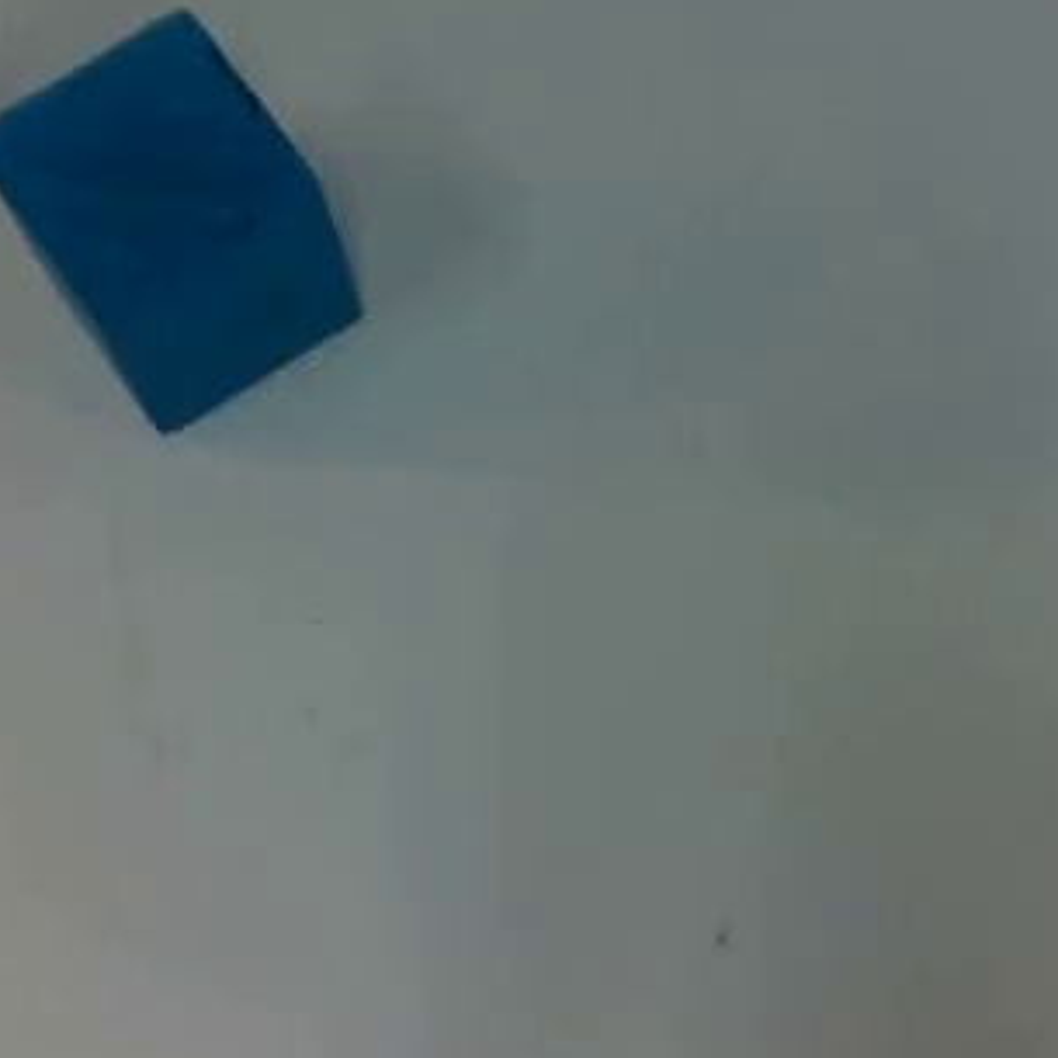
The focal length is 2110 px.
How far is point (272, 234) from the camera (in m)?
0.39
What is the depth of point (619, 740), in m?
0.40
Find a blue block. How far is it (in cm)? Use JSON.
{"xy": [150, 175], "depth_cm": 39.1}
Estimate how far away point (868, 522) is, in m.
0.42
